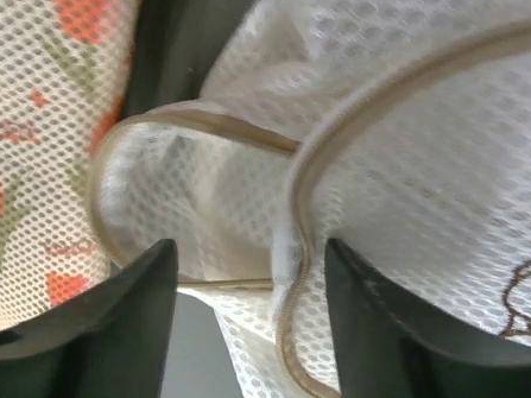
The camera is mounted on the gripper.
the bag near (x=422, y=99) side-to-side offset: 1.4 inches right
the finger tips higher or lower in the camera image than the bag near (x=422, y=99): lower
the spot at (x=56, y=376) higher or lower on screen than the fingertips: lower
